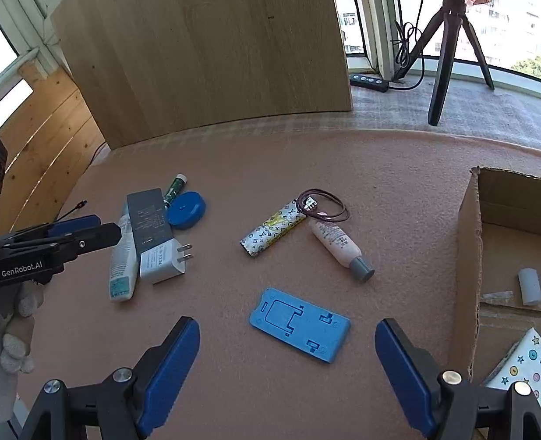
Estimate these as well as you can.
What's the range from the camera to point x=271, y=41? Give it in centimetres. A rough figure will do.
Answer: Roughly 31 cm
How far does the camera sit from point x=72, y=350? Give it in centimetres. A rough figure will do.
Answer: Roughly 27 cm
Point x=260, y=119: less than 50 cm from camera?
Answer: Yes
Is the separation between point x=480, y=91 and the camera under 20 cm?
Answer: No
